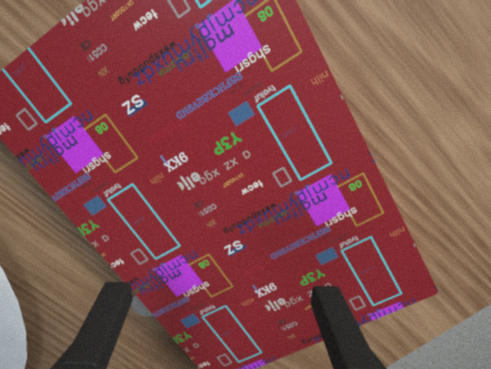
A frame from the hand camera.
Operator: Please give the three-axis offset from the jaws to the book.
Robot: 0.6 centimetres to the left, 2.8 centimetres up and 6.1 centimetres forward.
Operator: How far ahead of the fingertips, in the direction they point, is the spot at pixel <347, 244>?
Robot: 6.1 centimetres.
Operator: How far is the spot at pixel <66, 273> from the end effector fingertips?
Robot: 14.2 centimetres.
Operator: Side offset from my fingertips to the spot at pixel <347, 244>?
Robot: 6.4 centimetres to the right.
